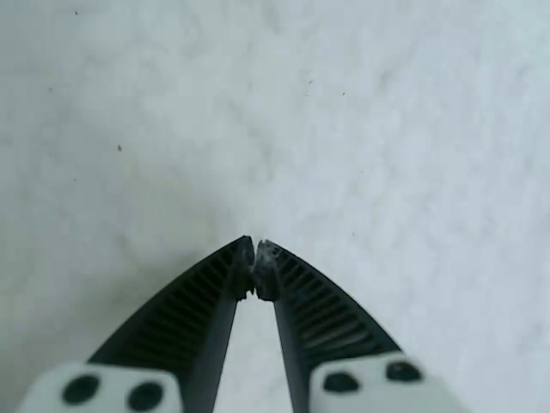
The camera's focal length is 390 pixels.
Q1. how far point (326, 304) from point (146, 236)
a) 150 mm
b) 83 mm
c) 46 mm
d) 25 mm
A1. b

Q2. Need depth of point (326, 304) from the camera.
a) 184 mm
b) 106 mm
c) 562 mm
d) 322 mm
A2. b

Q3. Where along the depth axis is point (326, 42), counting from the camera?
a) 358 mm
b) 178 mm
c) 89 mm
A3. b

Q4. does point (31, 264) sit further than 300 mm away from the lens
a) No
b) Yes
A4. a

Q5. What's the camera's distance to point (146, 236)?
a) 686 mm
b) 324 mm
c) 154 mm
d) 73 mm
A5. c

Q6. Please compute the straight-line distance between point (326, 42) and point (31, 264).
a) 71 mm
b) 104 mm
c) 224 mm
d) 153 mm
A6. d

